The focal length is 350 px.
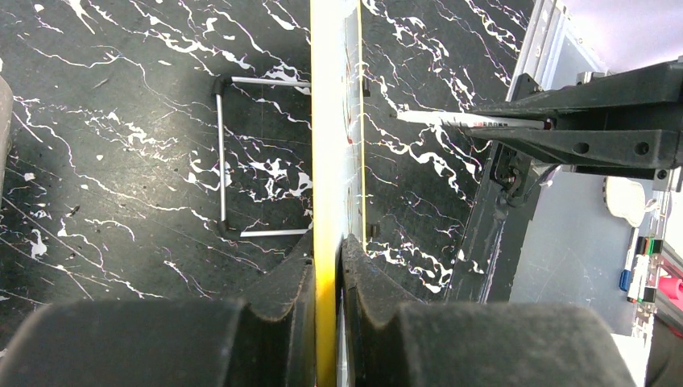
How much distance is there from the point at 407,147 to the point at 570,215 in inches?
14.80

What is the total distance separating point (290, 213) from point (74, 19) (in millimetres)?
248

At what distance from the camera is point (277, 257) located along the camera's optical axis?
1.160 feet

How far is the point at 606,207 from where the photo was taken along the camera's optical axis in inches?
26.31

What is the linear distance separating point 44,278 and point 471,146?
49.9 centimetres

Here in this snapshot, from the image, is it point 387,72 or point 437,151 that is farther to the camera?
point 437,151

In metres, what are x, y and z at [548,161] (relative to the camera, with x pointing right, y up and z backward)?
(0.174, 0.029, -0.281)

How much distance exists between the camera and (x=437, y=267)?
0.45m

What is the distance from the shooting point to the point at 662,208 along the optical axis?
0.77 m

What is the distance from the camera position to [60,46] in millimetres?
280

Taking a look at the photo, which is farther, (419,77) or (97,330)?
(419,77)

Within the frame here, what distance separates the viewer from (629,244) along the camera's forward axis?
70.2 centimetres

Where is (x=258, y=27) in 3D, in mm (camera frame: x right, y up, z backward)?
(-79, 176, -360)

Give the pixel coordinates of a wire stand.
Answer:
(221, 153)

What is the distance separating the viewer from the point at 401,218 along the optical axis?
0.43 m

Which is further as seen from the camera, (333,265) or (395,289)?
(333,265)

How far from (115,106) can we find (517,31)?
0.59 m

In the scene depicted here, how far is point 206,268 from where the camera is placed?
32.1cm
